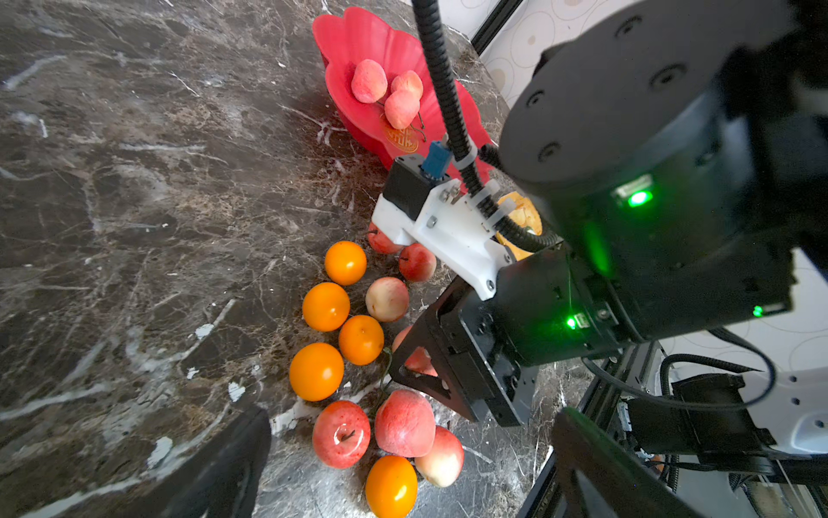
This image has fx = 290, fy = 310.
[INFO] the red scalloped fruit bowl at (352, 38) relative to gripper: 0.07 m left, 0.15 m up, 0.35 m forward
